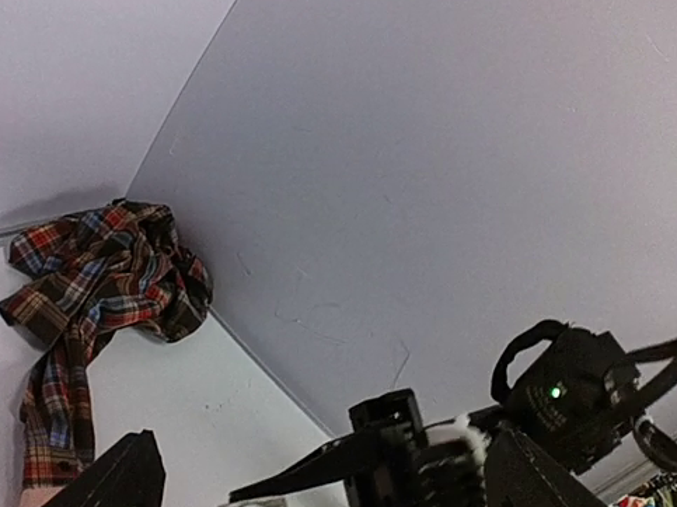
In camera coordinates, point (167, 41) has a depth of 69.6 cm.
Between point (279, 220) and point (124, 311), the one lying at greater depth is point (279, 220).
The depth of point (194, 107) is 81.8 cm.
